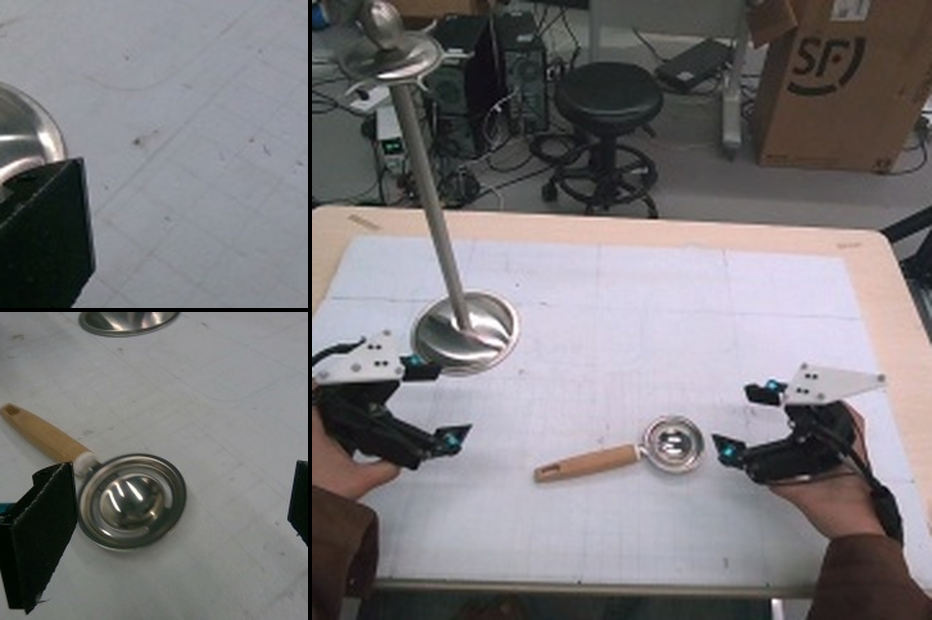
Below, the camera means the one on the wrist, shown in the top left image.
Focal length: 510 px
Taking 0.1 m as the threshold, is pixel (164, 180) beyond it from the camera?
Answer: Yep.
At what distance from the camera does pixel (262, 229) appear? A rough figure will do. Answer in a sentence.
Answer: Pixel (262, 229) sits about 0.20 m away.
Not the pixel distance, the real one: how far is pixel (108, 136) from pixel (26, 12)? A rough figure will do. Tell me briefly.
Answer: Looks like 0.11 m.
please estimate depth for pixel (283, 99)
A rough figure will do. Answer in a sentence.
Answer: It's about 0.25 m away.
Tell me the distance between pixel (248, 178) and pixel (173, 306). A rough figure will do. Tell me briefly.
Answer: Roughly 0.06 m.
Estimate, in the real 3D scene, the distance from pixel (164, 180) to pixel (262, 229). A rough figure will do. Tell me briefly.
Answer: Looks like 0.05 m.
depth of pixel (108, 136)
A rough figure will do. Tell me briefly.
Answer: Estimated at 0.25 m.
